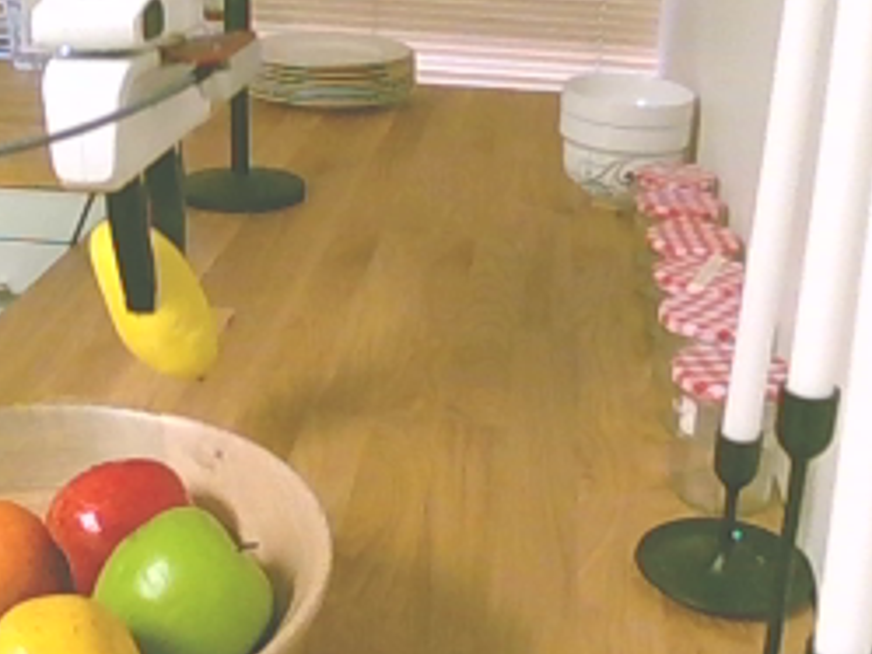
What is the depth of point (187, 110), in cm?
89.9
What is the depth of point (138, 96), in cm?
81.6
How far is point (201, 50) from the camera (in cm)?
92.5
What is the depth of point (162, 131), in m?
0.85
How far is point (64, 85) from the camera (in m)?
0.77
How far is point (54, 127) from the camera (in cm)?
77.1
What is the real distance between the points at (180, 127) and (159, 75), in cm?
4.6
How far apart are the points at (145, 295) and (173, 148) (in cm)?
9.8
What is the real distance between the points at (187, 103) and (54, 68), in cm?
13.8
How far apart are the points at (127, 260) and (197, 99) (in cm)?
12.6
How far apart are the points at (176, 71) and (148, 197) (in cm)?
8.9
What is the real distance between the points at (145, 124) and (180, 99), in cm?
6.7
